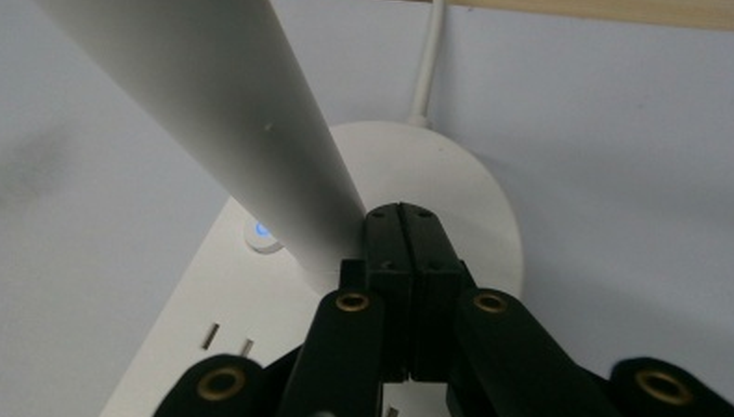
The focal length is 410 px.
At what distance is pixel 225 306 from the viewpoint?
4.80 inches

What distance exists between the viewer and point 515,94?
0.169 meters

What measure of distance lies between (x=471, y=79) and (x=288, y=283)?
11.9 cm

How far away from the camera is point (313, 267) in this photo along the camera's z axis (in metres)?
0.087

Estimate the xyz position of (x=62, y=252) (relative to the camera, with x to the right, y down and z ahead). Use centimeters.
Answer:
(-14.3, 2.1, 18.5)

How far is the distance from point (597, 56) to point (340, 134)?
0.113m

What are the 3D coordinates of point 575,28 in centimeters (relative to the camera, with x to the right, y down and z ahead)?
(9.0, -7.8, 17.6)

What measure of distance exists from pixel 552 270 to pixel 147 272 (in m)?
0.158

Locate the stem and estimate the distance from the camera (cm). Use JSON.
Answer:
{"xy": [205, 95], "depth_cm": 5.0}

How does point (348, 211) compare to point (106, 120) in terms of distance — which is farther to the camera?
point (106, 120)

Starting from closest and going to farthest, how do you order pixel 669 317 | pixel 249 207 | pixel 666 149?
1. pixel 249 207
2. pixel 669 317
3. pixel 666 149

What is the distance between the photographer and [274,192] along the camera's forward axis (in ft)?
0.217

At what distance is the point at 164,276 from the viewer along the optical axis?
0.166 metres

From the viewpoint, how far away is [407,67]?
0.624ft

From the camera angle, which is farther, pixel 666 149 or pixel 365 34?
pixel 365 34

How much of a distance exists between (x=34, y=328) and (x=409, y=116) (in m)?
0.186

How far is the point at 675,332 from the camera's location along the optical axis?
0.392ft

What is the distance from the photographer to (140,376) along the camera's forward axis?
0.118m

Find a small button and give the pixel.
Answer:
(262, 231)
